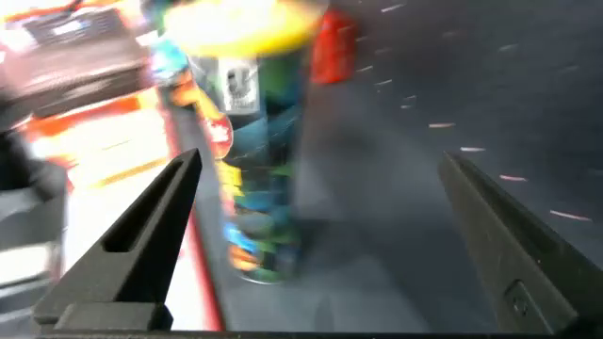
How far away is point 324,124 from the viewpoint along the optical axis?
1.541 ft

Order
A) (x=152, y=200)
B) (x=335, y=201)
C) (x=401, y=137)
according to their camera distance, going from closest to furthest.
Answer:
(x=152, y=200)
(x=335, y=201)
(x=401, y=137)

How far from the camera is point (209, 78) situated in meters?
0.156

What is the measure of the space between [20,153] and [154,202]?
0.540 meters

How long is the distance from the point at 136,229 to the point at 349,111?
1.461 feet

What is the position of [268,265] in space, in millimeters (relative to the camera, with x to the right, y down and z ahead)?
(-26, 81, 261)

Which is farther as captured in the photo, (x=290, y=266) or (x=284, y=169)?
(x=290, y=266)

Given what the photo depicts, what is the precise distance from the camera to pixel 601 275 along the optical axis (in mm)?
70

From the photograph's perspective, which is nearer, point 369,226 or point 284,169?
point 284,169

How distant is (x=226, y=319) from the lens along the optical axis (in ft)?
0.838

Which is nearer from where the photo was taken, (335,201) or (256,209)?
(256,209)

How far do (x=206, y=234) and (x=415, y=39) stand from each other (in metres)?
0.342

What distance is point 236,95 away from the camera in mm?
159

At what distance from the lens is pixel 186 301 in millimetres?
273

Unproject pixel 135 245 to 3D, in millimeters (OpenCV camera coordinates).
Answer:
(-44, 20, 82)

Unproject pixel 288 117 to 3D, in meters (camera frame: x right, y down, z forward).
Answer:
(-0.006, -0.030, 0.177)

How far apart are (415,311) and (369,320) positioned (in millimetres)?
40

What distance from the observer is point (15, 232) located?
43.0cm

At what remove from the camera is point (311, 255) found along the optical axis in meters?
0.297

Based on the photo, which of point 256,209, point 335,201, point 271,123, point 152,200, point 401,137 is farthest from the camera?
point 401,137

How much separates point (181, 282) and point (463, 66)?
365 millimetres

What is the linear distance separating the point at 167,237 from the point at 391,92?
427 millimetres

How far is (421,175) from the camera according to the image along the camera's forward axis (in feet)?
1.239
